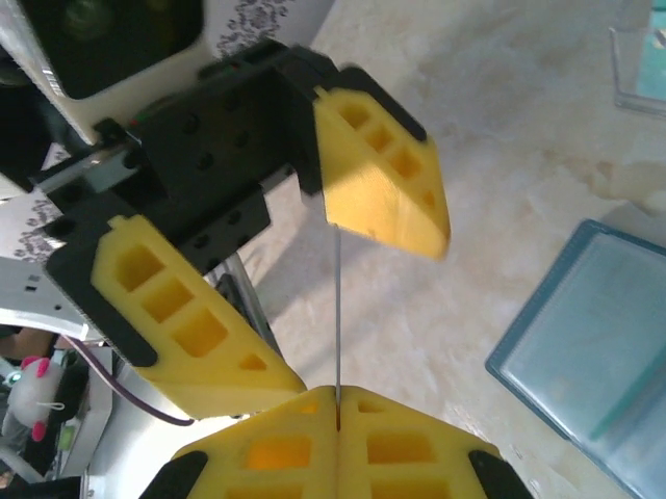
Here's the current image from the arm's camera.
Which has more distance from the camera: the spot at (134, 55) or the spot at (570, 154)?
the spot at (570, 154)
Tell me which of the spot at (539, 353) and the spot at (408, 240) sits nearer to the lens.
the spot at (408, 240)
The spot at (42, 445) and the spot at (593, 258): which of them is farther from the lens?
the spot at (42, 445)
